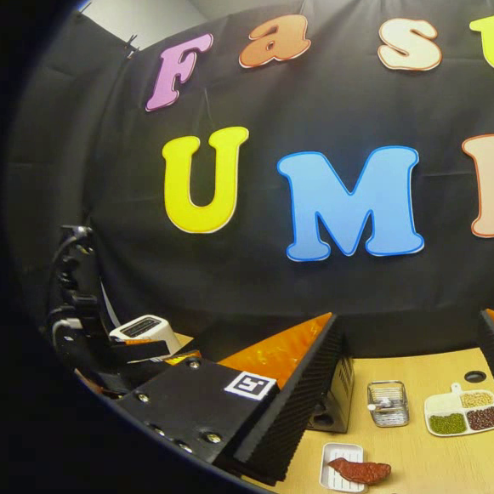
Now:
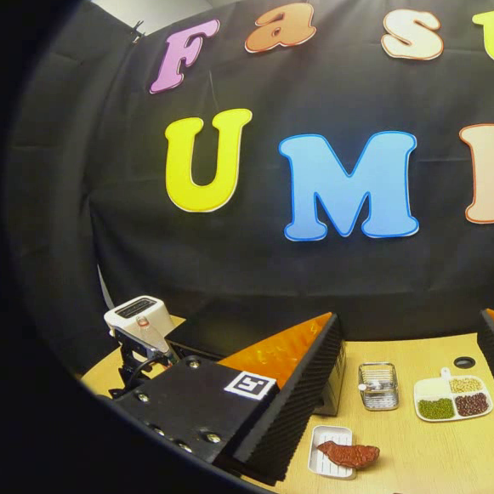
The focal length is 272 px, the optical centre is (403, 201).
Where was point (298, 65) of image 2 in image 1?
[294, 80]
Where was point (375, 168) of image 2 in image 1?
[377, 185]
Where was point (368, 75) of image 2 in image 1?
[366, 88]
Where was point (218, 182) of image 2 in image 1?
[217, 202]
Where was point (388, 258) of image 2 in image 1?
[394, 276]
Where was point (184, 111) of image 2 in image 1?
[180, 130]
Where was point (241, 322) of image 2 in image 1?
[247, 341]
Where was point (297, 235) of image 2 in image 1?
[299, 255]
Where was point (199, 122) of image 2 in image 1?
[195, 140]
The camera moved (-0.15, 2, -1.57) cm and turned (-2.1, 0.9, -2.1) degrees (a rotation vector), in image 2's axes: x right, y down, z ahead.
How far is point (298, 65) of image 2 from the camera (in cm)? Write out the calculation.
Same point in image 1: (294, 80)
Lens distortion: too large to triangulate
Depth ≈ 59.4 cm
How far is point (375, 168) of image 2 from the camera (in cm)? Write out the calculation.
Same point in image 1: (377, 185)
Lens distortion: too large to triangulate
Depth ≈ 62.8 cm
